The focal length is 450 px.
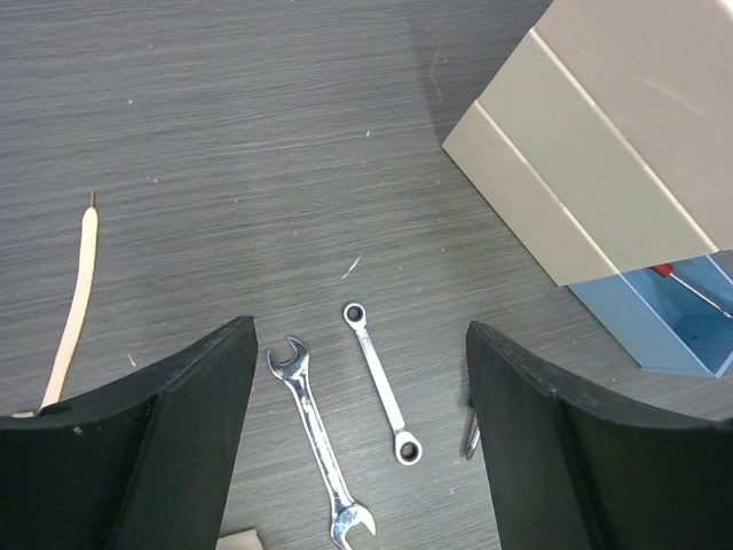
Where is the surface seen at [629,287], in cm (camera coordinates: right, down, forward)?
(20.2, 0.8, 34.3)

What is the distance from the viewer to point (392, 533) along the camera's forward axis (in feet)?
1.165

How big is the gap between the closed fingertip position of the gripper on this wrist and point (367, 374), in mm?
230

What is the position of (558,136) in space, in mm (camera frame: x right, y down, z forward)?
(125, -92, 292)

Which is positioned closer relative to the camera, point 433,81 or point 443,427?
point 443,427

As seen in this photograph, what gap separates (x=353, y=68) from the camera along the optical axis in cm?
41.0

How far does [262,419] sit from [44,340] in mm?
174

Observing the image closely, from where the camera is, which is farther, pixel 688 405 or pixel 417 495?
pixel 688 405

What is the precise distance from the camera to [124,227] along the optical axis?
355 millimetres

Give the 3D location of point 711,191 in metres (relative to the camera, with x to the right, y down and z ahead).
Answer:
(0.183, -0.045, 0.235)

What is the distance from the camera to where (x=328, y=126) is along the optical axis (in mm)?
398

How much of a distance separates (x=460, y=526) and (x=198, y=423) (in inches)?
13.29

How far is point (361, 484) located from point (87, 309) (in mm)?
253

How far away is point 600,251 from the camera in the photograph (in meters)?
0.335

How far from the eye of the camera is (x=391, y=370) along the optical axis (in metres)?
0.375

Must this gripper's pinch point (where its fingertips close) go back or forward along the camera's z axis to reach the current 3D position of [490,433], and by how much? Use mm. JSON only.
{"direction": "back", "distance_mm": 28}

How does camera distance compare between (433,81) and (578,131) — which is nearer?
(578,131)

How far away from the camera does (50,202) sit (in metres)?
0.349

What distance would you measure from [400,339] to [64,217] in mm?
285

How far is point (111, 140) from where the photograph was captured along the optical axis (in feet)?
1.193

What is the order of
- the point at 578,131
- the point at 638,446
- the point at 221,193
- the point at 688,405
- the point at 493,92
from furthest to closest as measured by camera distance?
the point at 688,405 > the point at 221,193 > the point at 493,92 > the point at 578,131 > the point at 638,446

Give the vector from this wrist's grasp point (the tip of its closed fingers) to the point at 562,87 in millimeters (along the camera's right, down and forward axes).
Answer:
(118, -129, 114)

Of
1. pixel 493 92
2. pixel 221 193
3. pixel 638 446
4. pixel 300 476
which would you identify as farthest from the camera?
pixel 221 193

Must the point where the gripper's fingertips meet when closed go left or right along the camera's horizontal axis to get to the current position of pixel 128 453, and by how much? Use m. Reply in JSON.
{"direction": "left", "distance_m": 0.035}

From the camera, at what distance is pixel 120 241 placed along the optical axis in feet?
1.159

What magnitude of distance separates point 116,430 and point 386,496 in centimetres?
33.4

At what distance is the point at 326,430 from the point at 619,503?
1.037ft
